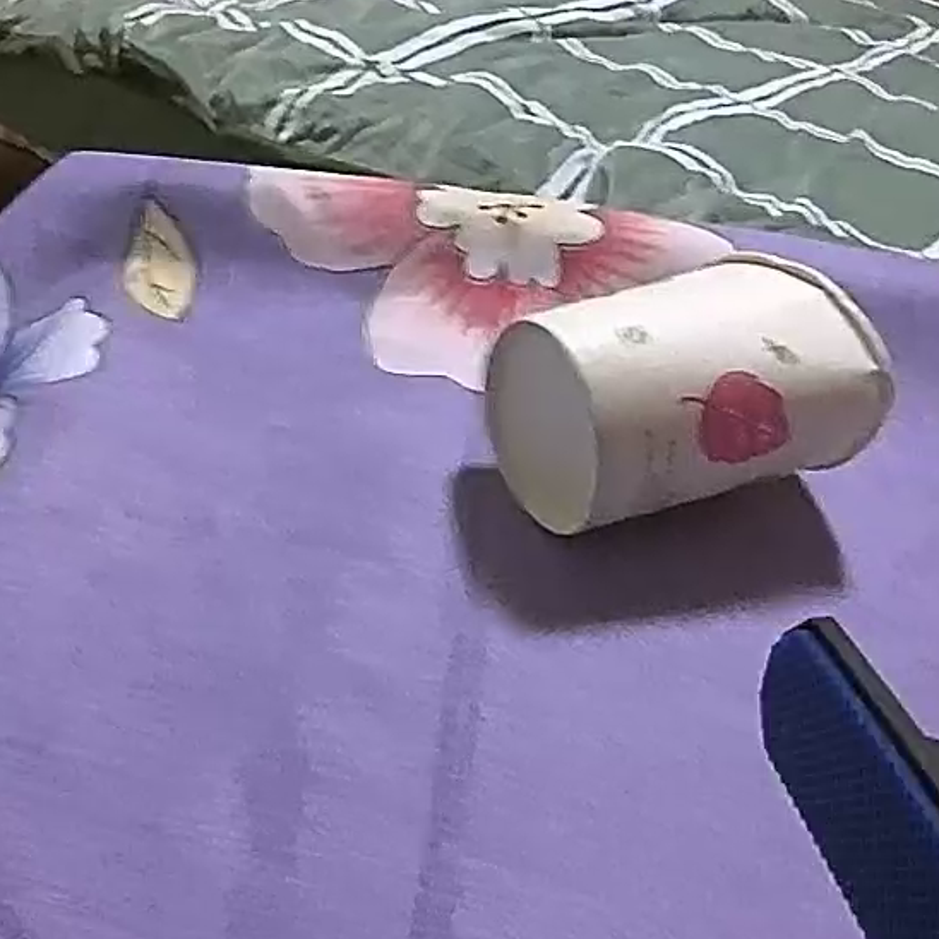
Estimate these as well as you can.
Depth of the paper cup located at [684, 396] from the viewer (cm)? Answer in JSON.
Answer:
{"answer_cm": 22.8}
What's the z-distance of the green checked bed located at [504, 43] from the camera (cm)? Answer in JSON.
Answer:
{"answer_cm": 119.7}
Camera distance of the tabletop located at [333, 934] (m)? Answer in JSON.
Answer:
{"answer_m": 0.162}
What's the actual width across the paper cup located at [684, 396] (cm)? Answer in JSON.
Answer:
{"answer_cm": 5.3}
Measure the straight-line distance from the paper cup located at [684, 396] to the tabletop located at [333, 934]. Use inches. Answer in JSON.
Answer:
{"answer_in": 5.4}
